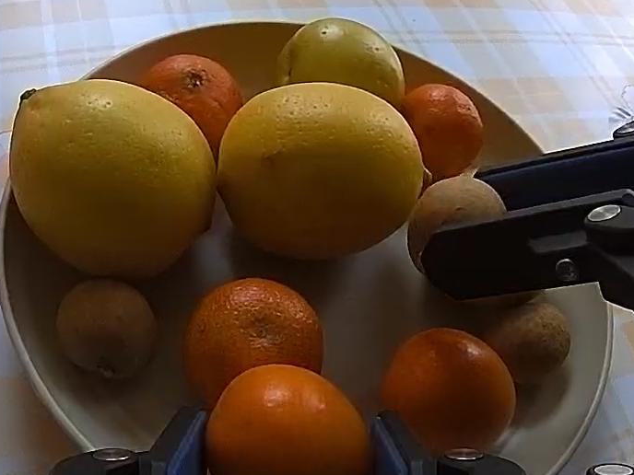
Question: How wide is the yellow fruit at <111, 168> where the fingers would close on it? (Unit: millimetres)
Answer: About 56 millimetres.

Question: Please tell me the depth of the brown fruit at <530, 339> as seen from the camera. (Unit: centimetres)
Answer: 20.0 centimetres from the camera.

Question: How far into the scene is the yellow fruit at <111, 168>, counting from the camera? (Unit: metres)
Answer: Maybe 0.170 metres.

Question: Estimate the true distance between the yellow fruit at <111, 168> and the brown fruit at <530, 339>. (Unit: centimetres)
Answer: I get 13.1 centimetres.

